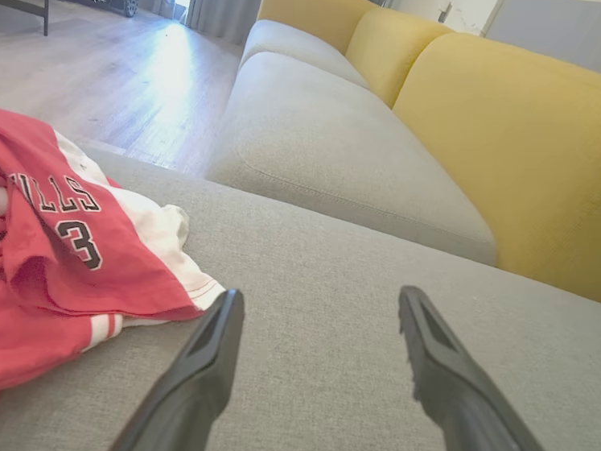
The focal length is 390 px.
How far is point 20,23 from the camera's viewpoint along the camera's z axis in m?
1.939

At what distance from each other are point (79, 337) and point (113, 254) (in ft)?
0.165

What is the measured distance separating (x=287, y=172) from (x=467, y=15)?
1773 millimetres

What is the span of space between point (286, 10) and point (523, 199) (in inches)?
94.90

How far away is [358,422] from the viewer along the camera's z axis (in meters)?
0.236

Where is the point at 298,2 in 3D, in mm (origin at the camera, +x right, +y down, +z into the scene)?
(-11, -1437, 2671)

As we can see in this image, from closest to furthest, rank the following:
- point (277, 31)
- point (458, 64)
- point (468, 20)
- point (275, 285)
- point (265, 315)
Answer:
point (265, 315) → point (275, 285) → point (458, 64) → point (468, 20) → point (277, 31)

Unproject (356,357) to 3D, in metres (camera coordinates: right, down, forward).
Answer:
(0.042, 0.097, 0.281)

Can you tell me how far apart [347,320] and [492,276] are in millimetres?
279

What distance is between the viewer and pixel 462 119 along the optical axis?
110.7 cm

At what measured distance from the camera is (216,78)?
7.826 feet

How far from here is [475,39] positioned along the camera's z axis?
1302 millimetres

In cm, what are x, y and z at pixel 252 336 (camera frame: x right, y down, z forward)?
(-3.3, 7.7, 26.8)

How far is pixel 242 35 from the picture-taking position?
351.5cm

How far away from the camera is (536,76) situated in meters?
0.899

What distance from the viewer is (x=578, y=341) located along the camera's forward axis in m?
0.412

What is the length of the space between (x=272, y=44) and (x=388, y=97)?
21.09 inches

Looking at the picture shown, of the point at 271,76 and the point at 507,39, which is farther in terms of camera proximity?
the point at 507,39

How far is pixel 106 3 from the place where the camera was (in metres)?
2.838

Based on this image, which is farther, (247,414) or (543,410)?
(543,410)

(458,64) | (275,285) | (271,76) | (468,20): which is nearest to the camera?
(275,285)

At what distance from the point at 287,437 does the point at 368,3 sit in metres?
2.941

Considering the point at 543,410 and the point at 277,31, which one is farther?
the point at 277,31
